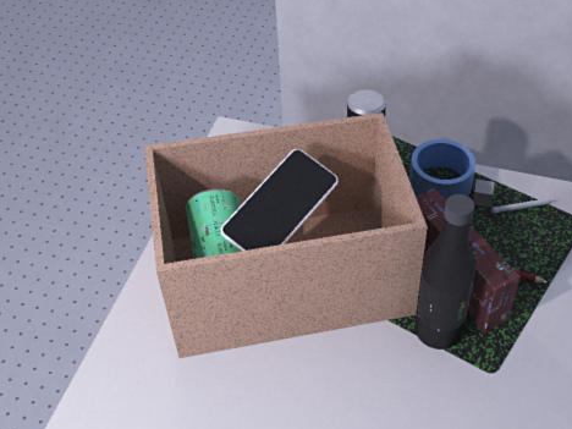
Euclidean distance the phone near 280,203 to the bottle near 447,278: 223 mm
the bottle near 447,278 distance from viewpoint: 890 mm
distance from camera to the phone near 280,203: 980 mm
foreground pick, the block near 483,193 vs point 366,289: point 366,289
spatial distance point 366,289 to the block near 483,193: 273 mm
camera depth of point 293,312: 977 mm
estimated depth of point 428,219: 1017 mm
range to point 297,403: 954 mm
